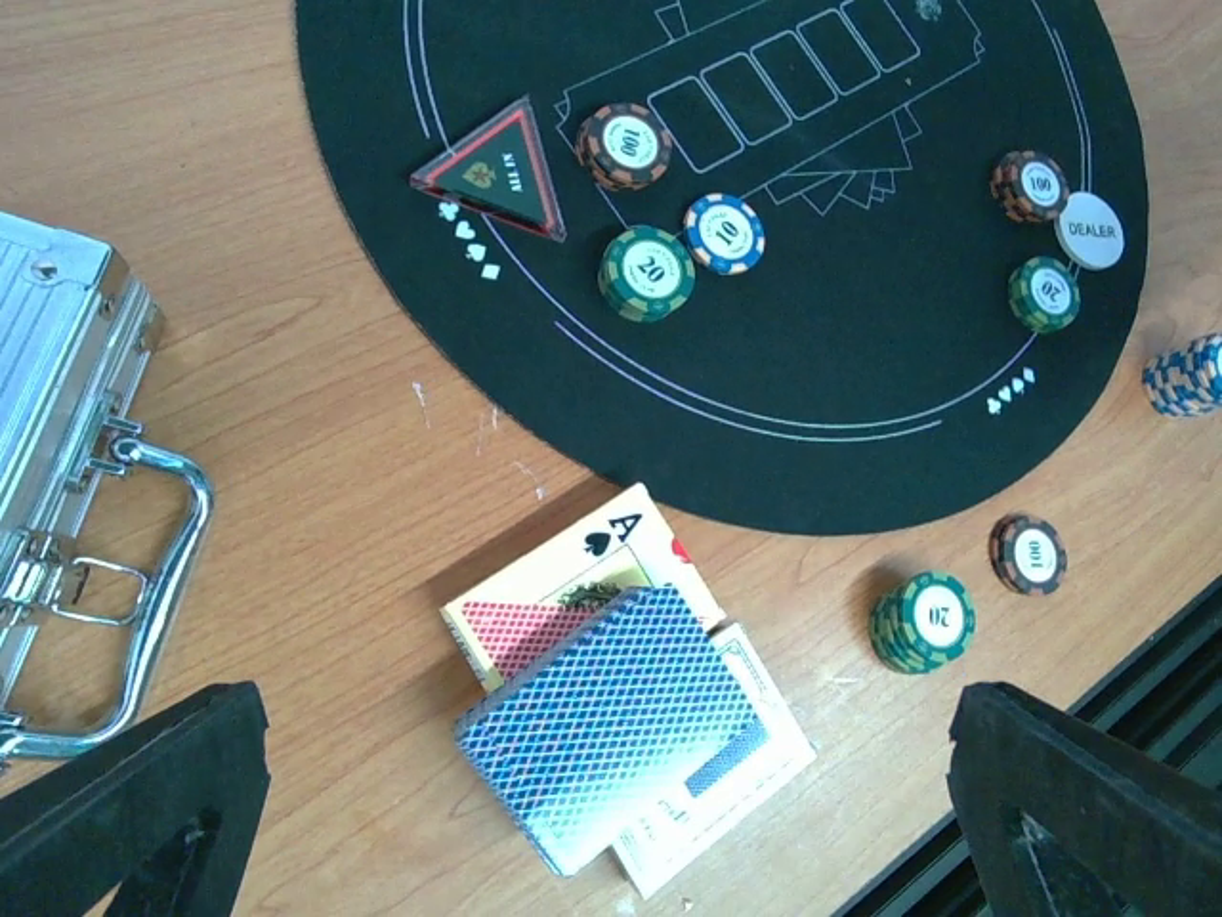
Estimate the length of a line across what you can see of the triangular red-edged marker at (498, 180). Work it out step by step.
Physical size: about 5.1 cm
Edge pixels: (439, 198), (547, 167)
Apparent size = sqrt((547 - 439)^2 + (198 - 167)^2) = 112 px
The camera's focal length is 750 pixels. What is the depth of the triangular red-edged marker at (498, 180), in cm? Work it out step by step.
Depth = focal length * physical size / apparent size = 750 * 5.1 / 112 = 34.2 cm
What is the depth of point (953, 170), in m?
0.414
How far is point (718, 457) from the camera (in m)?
0.338
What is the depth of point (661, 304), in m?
0.328
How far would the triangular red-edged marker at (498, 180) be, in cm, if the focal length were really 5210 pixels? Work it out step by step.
Depth = focal length * physical size / apparent size = 5210 * 5.1 / 112 = 237.2 cm
